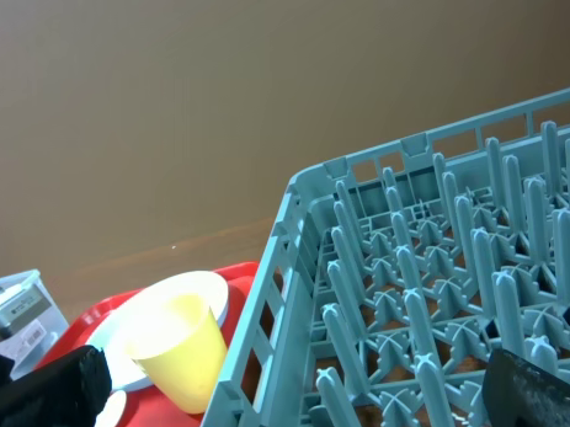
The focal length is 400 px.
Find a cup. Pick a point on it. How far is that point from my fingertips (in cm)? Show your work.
Where the fingertips would meet: pixel (291, 367), depth ≈ 9.5 cm
Cup: pixel (158, 332), depth ≈ 34.8 cm
Forward = object depth − fingertip depth = 34.8 − 9.5 = 25.3 cm
Right of the fingertips ≈ -11.7 cm
Down from the fingertips ≈ 6.3 cm
Distance = √(forward² + right² + down²) = √(25.3² + (-11.7)² + 6.3²) = 28.6 cm
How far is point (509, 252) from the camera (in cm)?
35.5
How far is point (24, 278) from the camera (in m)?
0.534
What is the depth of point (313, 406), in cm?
29.6
